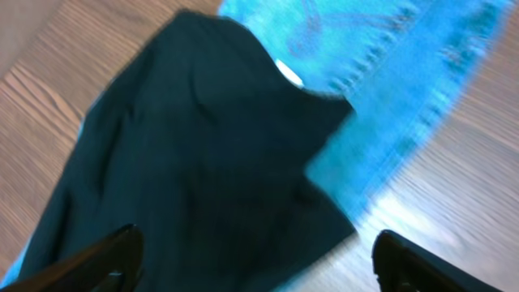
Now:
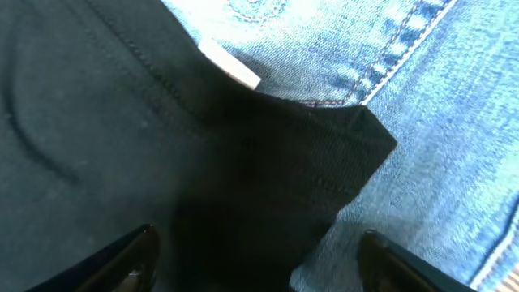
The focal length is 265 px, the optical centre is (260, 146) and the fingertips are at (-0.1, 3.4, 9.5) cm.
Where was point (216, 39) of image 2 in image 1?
[283, 62]
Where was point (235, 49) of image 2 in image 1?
[291, 67]
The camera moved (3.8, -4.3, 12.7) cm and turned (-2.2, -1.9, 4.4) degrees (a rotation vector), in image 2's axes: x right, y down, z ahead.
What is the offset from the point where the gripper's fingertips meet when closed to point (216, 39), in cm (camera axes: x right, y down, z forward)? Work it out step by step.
Match in image 1: (283, 62)
Lens distortion: small
Without the rotation = (283, 62) rotated by (2.2, 1.9, -4.4) degrees = (285, 48)
Parallax in x = 285 − 216 = 69 px
Pixels from centre = 285 − 260 = 25 px
Depth = (focal length × move right − pixels from centre × move ahead) ÷ parallax = (265 × 3.8 − 25 × 12.7) ÷ 69 = (1007 − 317.5) ÷ 69 = 689.5 ÷ 69 = 10.0 cm
Right of the camera = (x − centre x) × depth ÷ focal length = (216 − 260) × 10.0 ÷ 265 = -1.7 cm
Down from the camera = (y − centre y) × depth ÷ focal length = (39 − 146) × 10.0 ÷ 265 = -4.0 cm
From the fingertips = (right, down, depth) − fingertips = (-1.7, -4.0, 10.0) − (-0.1, 3.4, 9.5) = (-1.6, -7.4, 0.5) cm
Between the fingers? no
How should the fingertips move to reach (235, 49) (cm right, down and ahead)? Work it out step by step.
Match in image 1: (291, 67)
Lens distortion: small
Without the rotation = (291, 67) rotated by (2.2, 1.9, -4.4) degrees = (294, 53)
Parallax in x = 294 − 235 = 59 px
Pixels from centre = 294 − 260 = 34 px
Depth = (focal length × move right − pixels from centre × move ahead) ÷ parallax = (265 × 3.8 − 34 × 12.7) ÷ 59 = (1007 − 431.8) ÷ 59 = 575.2 ÷ 59 = 9.7 cm
Right of the camera = (x − centre x) × depth ÷ focal length = (235 − 260) × 9.7 ÷ 265 = -0.9 cm
Down from the camera = (y − centre y) × depth ÷ focal length = (49 − 146) × 9.7 ÷ 265 = -3.6 cm
From the fingertips = (right, down, depth) − fingertips = (-0.9, -3.6, 9.7) − (-0.1, 3.4, 9.5) = (-0.8, -7.0, 0.2) cm
Between the fingers? no
